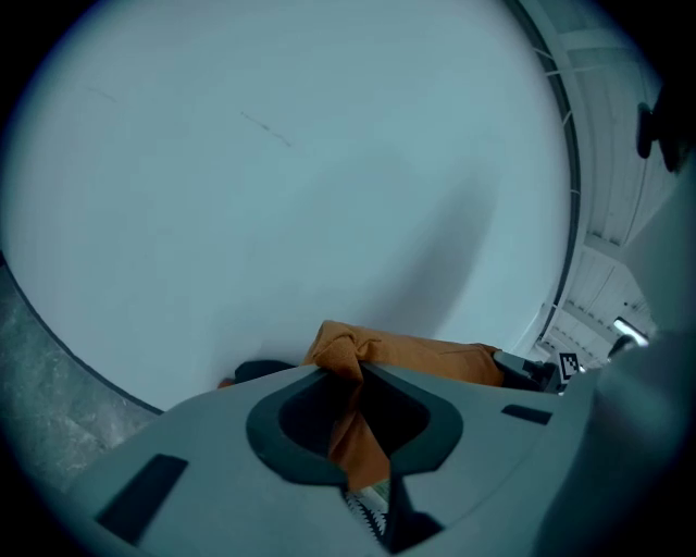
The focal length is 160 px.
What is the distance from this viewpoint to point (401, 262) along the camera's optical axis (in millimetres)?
334

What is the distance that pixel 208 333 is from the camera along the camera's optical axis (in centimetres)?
26.6

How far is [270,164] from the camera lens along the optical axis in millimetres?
199

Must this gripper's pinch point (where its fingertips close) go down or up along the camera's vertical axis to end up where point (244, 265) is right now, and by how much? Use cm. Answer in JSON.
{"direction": "up", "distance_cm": 7.7}

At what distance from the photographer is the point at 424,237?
32.7 centimetres

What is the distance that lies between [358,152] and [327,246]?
164 millimetres

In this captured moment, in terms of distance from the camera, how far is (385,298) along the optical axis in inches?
14.11

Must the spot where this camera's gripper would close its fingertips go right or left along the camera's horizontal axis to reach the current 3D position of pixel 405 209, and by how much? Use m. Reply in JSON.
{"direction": "right", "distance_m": 0.100}

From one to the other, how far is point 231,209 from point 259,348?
0.28 metres

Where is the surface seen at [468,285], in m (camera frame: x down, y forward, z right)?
(0.016, 0.446, 0.374)

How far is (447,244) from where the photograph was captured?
354 millimetres

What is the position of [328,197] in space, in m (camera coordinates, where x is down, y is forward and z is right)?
(-0.132, 0.244, -0.030)

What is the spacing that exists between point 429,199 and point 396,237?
10.8 centimetres

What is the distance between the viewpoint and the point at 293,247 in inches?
10.19

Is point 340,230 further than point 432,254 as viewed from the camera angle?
No

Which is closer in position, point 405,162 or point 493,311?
point 405,162

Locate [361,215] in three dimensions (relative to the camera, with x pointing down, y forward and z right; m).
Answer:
(-0.111, 0.271, 0.023)

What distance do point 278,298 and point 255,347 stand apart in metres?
0.14

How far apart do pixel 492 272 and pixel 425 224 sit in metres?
0.39

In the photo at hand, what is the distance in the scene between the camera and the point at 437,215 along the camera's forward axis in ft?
1.03

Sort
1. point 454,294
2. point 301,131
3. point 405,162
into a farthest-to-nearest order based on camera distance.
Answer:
point 454,294, point 405,162, point 301,131

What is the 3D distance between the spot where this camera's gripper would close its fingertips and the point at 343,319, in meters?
0.24

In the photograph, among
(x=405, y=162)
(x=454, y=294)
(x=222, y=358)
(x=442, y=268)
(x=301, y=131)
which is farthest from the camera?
(x=454, y=294)

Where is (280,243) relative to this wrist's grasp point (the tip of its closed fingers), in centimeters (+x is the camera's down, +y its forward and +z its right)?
(-11.3, 14.0, -11.7)

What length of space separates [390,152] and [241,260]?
311mm

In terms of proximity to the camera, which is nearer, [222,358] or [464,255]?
[222,358]

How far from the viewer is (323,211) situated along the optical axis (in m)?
0.25
